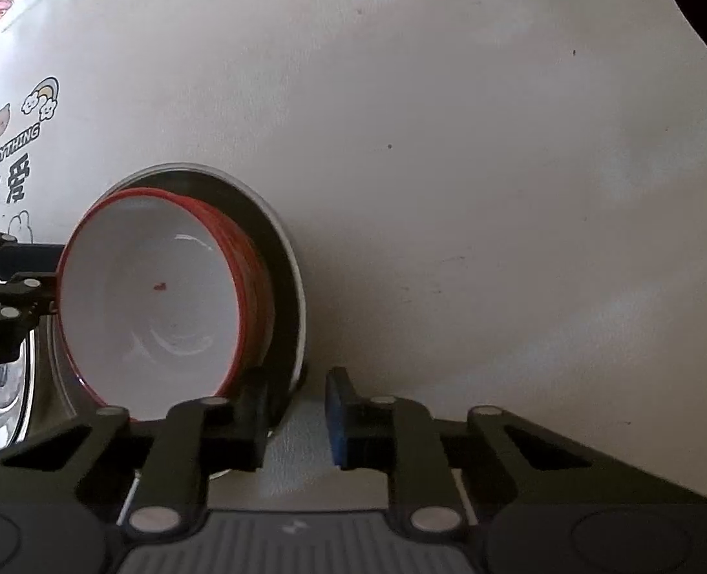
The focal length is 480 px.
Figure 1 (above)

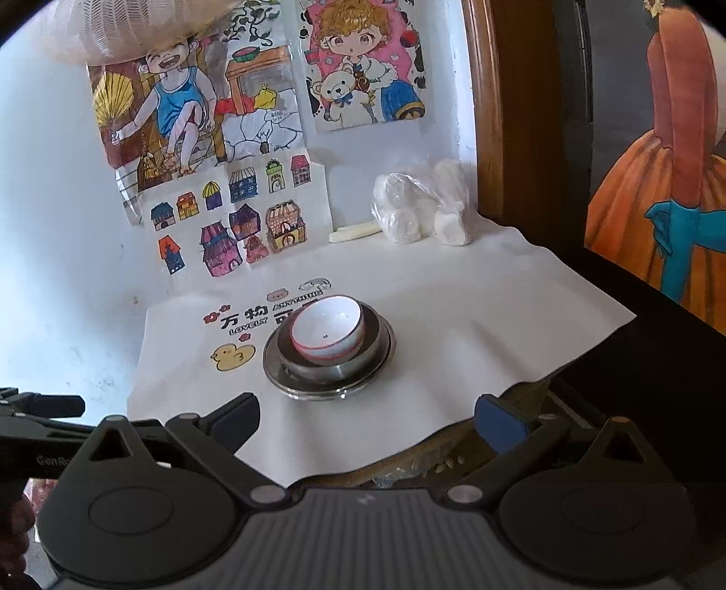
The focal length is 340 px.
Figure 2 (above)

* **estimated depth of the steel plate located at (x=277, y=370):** 0.392 m.
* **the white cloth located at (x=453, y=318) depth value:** 0.469 m.
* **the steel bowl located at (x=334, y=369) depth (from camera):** 0.357 m.
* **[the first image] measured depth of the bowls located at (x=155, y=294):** 0.166 m.
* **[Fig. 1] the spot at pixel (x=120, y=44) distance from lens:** 0.277 m.
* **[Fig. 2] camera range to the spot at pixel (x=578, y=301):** 0.452 m.
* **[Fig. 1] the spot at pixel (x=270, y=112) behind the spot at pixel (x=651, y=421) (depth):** 0.072 m.
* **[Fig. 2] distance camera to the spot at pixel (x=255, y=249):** 0.667 m.
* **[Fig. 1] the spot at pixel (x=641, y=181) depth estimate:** 0.165 m.
